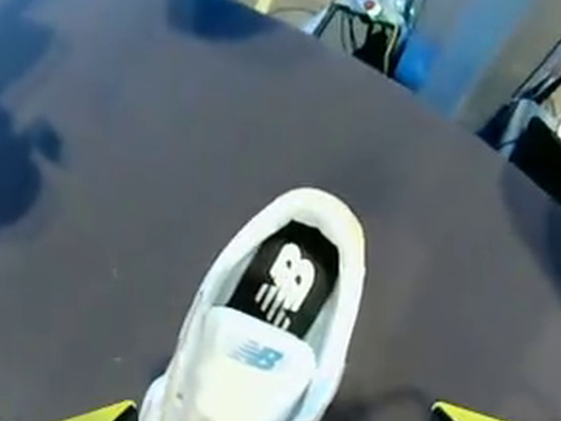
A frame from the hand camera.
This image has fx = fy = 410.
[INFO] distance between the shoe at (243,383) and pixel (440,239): 9 inches
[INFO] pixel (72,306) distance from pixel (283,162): 9 inches
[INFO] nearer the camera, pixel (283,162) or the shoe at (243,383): the shoe at (243,383)
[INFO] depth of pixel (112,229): 13 inches
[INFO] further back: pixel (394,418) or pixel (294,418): pixel (394,418)
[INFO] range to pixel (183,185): 13 inches
